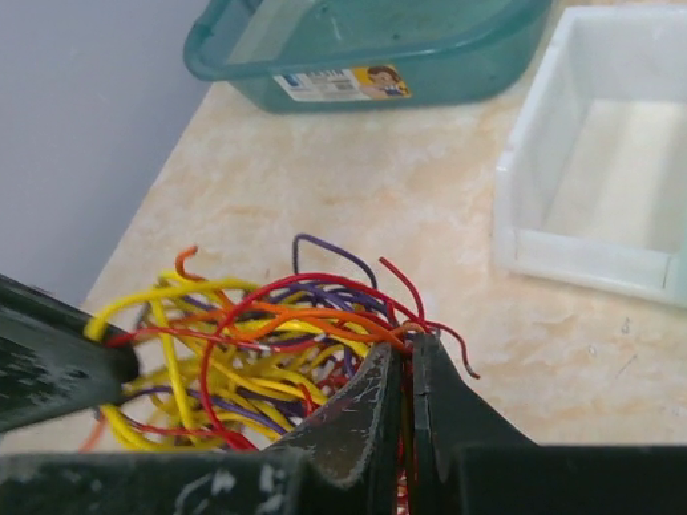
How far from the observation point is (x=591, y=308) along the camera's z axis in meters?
0.34

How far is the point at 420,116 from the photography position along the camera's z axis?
0.51m

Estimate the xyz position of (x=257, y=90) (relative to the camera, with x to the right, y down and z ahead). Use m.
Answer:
(-0.080, -0.159, 0.567)

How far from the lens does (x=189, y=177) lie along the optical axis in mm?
627

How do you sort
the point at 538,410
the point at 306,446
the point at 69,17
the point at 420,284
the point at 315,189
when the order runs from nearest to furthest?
the point at 306,446
the point at 538,410
the point at 420,284
the point at 315,189
the point at 69,17

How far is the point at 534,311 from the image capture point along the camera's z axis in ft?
1.19

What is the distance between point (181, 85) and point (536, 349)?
56.0cm

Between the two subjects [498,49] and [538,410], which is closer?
[538,410]

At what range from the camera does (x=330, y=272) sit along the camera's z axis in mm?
471

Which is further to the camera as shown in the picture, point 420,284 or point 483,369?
point 420,284

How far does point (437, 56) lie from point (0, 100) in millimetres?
417

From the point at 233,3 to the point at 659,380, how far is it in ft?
1.86

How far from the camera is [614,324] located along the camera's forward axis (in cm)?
33.0

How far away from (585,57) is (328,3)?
37.6 cm

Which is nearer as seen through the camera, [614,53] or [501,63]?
[614,53]

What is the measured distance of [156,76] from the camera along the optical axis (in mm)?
702

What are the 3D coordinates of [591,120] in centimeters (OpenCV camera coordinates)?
(18.7, -10.4, 41.2)

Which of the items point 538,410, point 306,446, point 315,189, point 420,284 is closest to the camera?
point 306,446

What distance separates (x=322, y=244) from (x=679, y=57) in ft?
0.97

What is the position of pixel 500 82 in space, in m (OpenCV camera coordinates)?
(0.129, -0.143, 0.460)

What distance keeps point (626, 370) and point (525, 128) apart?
0.16 m

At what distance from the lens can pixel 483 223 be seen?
41.6 centimetres

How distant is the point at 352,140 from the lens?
534 millimetres
